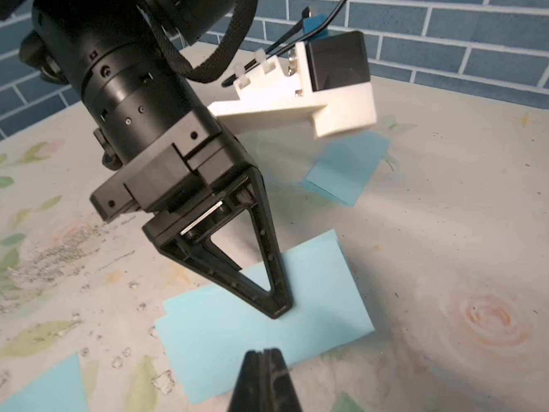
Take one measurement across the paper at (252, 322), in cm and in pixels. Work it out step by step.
Physical size: about 11.8 cm
Edges: (169, 357), (353, 280)
Apparent size = sqrt((353 - 169)^2 + (357 - 280)^2) = 199 px
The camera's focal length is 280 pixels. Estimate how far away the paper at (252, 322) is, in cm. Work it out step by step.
Distance = focal length * physical size / apparent size = 280 * 11.8 / 199 = 16.6 cm
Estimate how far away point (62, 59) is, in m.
0.15
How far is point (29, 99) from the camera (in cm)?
54.3
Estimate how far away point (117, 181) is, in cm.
13.5
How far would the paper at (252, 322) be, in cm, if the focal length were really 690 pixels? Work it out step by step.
Distance = focal length * physical size / apparent size = 690 * 11.8 / 199 = 40.9 cm
